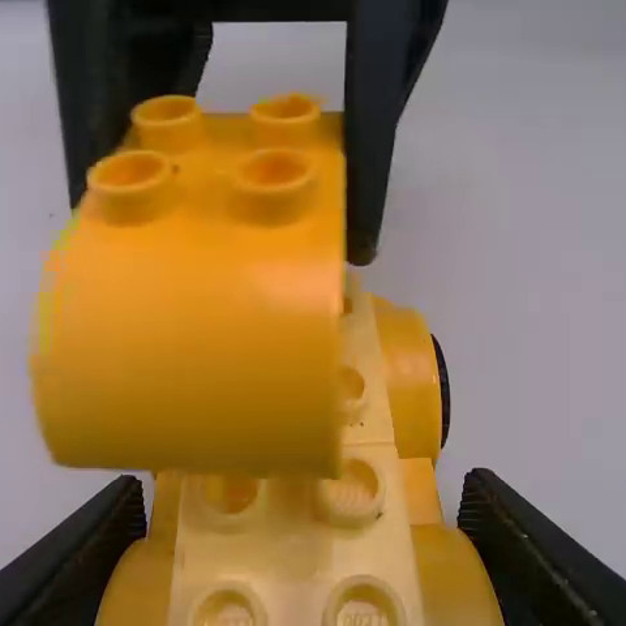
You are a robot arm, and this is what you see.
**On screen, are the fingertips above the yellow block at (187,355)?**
No.

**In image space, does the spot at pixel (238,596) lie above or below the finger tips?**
Below.

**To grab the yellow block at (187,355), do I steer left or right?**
Left.

